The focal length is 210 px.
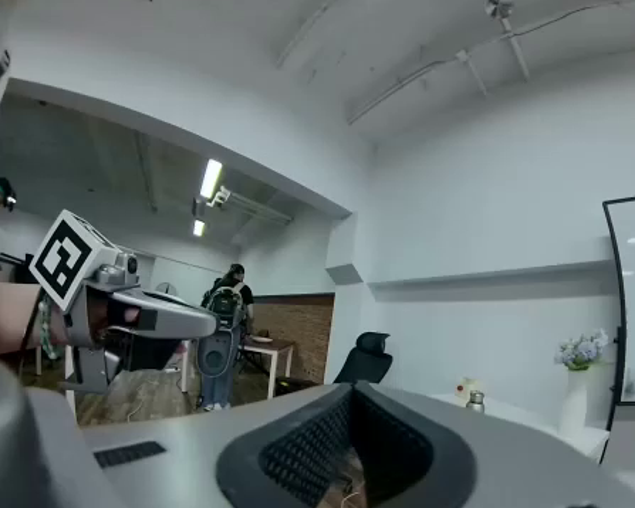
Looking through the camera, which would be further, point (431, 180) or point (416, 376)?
point (431, 180)

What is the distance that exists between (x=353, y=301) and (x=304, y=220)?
2068mm

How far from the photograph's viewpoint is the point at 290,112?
1986 millimetres

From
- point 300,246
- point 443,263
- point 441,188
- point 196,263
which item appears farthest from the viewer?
point 196,263

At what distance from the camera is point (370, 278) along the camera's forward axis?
6.333 ft

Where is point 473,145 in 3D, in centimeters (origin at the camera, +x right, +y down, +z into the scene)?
(121.4, -93.2, 139.0)

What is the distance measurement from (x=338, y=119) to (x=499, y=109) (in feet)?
5.426

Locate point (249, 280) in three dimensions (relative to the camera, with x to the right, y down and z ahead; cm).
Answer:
(-178.5, 65.8, 558.8)

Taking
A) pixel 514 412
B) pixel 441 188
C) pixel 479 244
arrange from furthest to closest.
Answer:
pixel 441 188 > pixel 479 244 > pixel 514 412

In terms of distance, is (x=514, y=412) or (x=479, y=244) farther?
(x=479, y=244)

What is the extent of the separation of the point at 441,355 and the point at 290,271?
270.3 centimetres

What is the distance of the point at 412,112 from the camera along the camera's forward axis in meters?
2.012

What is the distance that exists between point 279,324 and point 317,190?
2636mm

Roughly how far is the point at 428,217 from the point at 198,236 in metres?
6.544

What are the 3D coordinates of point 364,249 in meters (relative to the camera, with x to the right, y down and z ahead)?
(0.447, -0.053, 2.039)

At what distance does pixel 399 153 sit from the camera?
83.95 inches

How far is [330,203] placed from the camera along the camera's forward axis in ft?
7.058

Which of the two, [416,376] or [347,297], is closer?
[416,376]

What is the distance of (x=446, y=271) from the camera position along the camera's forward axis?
1.303 m

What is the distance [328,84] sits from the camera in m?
2.150

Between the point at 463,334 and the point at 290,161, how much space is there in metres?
1.995

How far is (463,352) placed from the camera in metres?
1.138

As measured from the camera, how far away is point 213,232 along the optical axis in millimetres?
6371
